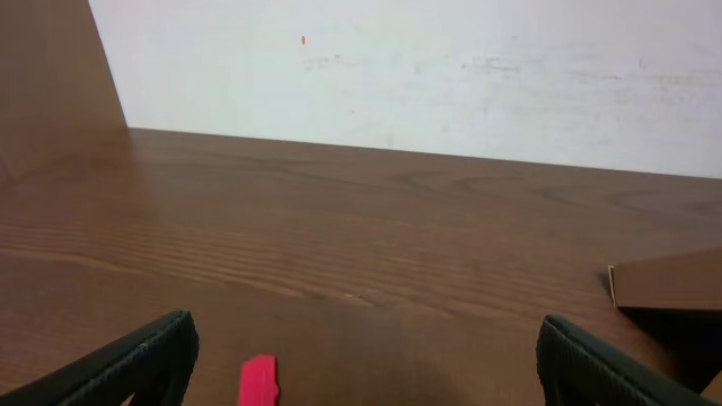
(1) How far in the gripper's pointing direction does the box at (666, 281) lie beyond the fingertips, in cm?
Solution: Roughly 14.6 centimeters
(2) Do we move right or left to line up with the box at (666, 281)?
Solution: Right
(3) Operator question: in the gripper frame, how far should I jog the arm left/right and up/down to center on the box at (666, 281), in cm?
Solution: 22.4 centimeters right, 9.8 centimeters down
